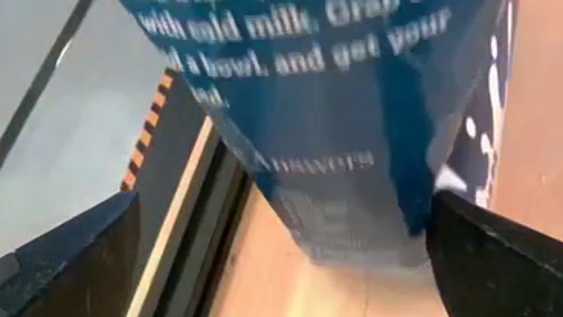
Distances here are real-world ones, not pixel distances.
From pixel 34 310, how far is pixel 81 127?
146.0 centimetres

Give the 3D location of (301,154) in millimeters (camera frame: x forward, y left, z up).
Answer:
(85, -3, 1)

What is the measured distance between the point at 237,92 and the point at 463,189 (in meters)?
0.093

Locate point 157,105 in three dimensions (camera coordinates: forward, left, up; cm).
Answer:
(136.3, 35.1, 14.9)

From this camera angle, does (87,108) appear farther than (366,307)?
Yes

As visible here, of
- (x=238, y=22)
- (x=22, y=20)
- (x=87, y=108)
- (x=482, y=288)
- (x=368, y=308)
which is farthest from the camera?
(x=22, y=20)

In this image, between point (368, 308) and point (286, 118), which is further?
point (368, 308)

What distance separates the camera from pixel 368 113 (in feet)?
0.245

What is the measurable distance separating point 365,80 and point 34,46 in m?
1.851

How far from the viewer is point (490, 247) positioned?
0.086 m

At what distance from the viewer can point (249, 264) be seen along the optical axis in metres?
0.216

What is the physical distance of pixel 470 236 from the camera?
0.300ft

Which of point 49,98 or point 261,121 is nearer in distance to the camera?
point 261,121

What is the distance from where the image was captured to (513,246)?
82 millimetres

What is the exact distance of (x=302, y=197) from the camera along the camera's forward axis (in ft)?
0.328

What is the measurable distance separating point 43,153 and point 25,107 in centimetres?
22.6

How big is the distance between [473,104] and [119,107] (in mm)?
1364

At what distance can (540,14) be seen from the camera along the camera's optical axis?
238mm

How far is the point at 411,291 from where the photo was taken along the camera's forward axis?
0.196 m

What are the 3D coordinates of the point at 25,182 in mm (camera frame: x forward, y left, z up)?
(1364, 741, -70)

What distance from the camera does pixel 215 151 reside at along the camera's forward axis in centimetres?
22.8

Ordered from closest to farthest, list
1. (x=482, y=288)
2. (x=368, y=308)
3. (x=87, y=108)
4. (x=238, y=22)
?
(x=238, y=22) < (x=482, y=288) < (x=368, y=308) < (x=87, y=108)

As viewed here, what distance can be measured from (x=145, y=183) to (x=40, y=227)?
0.318 m
